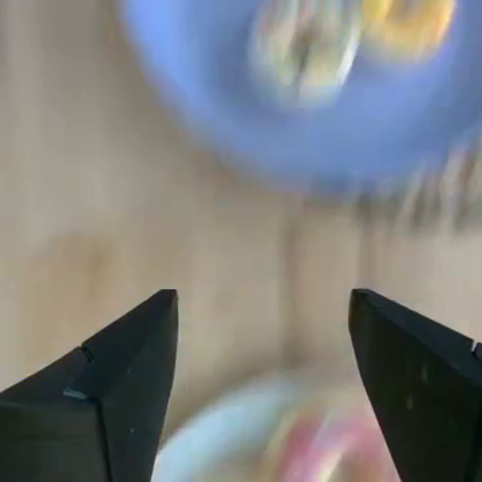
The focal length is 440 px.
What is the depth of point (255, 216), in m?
0.222
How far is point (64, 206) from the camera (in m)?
0.214
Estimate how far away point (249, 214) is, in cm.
22.2
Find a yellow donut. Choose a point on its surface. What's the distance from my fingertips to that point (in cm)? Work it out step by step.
Where the fingertips would meet: at (274, 312), depth ≈ 10.9 cm
Yellow donut: at (409, 24), depth ≈ 19.3 cm
Ahead = object depth − fingertip depth = 19.3 − 10.9 = 8.4 cm
Right of the fingertips ≈ 6.9 cm
Down from the fingertips ≈ -11.4 cm
Distance = √(ahead² + right² + down²) = √(8.4² + 6.9² + (-11.4)²) = 15.8 cm
